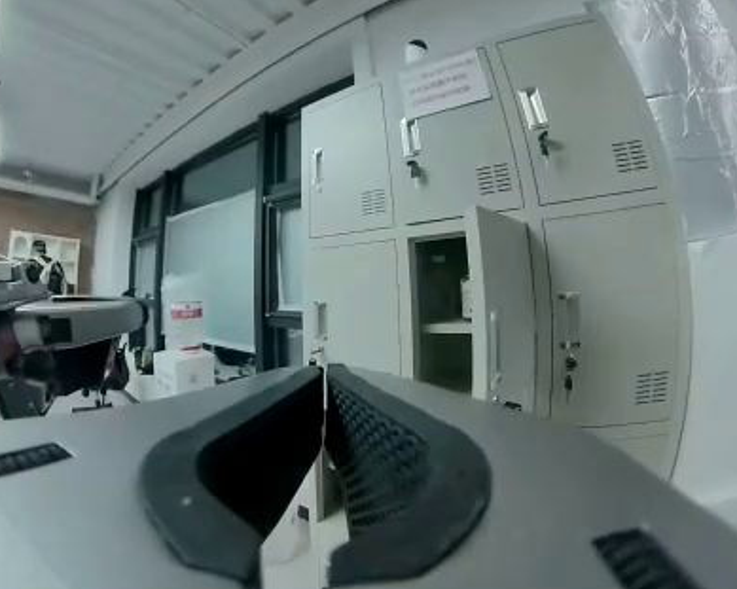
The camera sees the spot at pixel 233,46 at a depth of 1.3 m.
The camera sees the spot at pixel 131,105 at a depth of 1.7 m.
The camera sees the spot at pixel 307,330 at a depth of 0.8 m.
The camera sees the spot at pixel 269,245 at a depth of 1.8 m.
